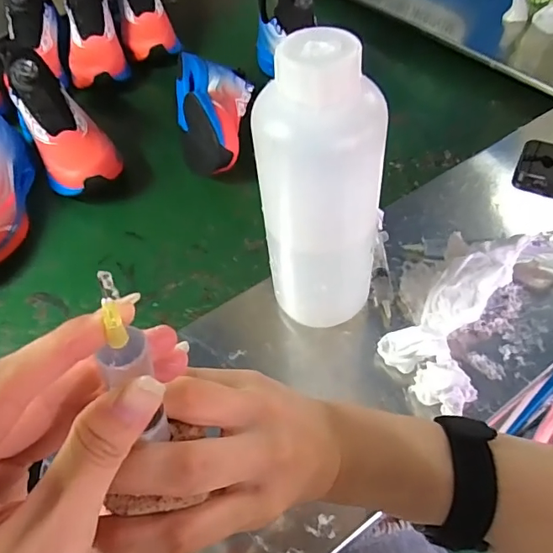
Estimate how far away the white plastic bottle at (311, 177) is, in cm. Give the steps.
Edges: (319, 26), (319, 328)
Real size ≈ 23.7 cm
Apparent size = 328 - 26 = 302 px
Focal length ≈ 480 px
Depth = focal length × real size / apparent size = 480 × 23.7 / 302 = 37.7 cm
